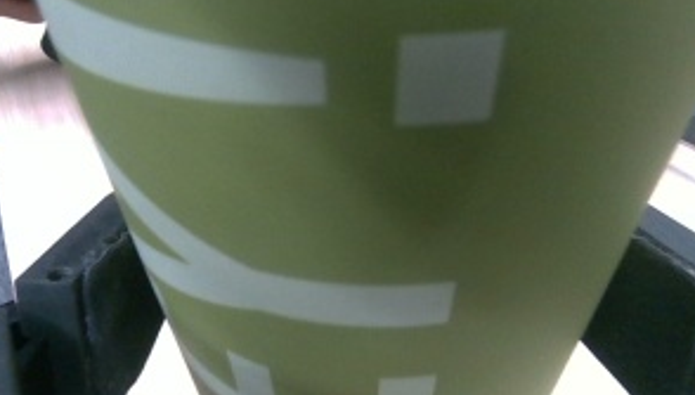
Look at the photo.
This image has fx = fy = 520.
Tell me the distance between the camera and the surface at <152, 374>. (in cm)
Answer: approx. 15.7 centimeters
Tell me the distance from the viewpoint to the surface at <31, 294>. (in cm)
Answer: approx. 6.2 centimeters
Which of these two is further from the camera: the surface at <187, 391>, the surface at <72, 190>?
Answer: the surface at <72, 190>
The surface at <5, 62>: less than 70 centimeters from camera? (Y/N)
Answer: Y
Depth reading at the surface at <677, 372>, in cm?
Answer: approx. 7.4 centimeters
dist the surface at <187, 391> to the surface at <112, 341>, in cm?
Answer: approx. 9.1 centimeters
How far does the camera sit from the surface at <112, 341>, in cm?
Answer: approx. 7.3 centimeters
In the actual world, the surface at <677, 372> is how far from the surface at <152, 374>, in cm?
Answer: approx. 13.8 centimeters
